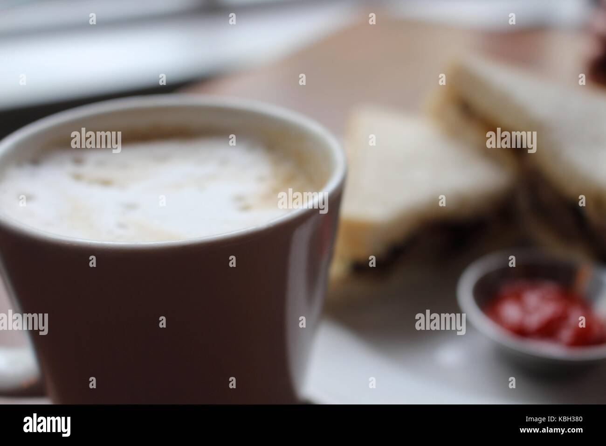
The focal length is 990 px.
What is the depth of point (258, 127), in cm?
33.6
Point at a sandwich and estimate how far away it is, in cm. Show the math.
Location: (411, 190)
Edges: (342, 204), (509, 170)
Size in the image = √((509 − 342)² + (204 − 170)²) = 170 px
Physical size ≈ 8.0 cm
Distance = focal length × physical size / size in the image = 990 × 8.0 / 170 = 46.6 cm
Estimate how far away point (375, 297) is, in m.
0.42
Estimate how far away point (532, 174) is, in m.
0.49
